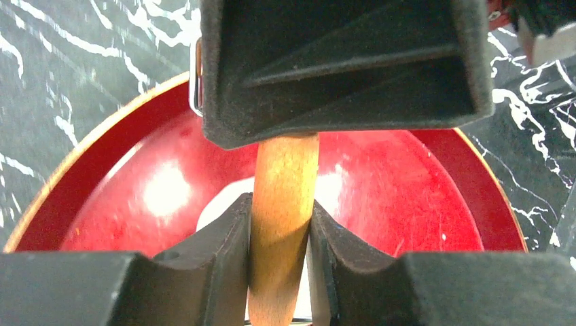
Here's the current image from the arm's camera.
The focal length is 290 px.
The wooden rolling pin at column 284, row 173 is how far from the camera? approx. 10.3 cm
Looking at this photo, what's the depth of the surface at column 96, row 308? approx. 3.0 cm
At what distance from the camera does the surface at column 351, row 221 appear? approx. 18.8 cm
Kindly provide the distance between the surface at column 351, row 221 and the wooden rolling pin at column 284, row 173. approx. 10.1 cm
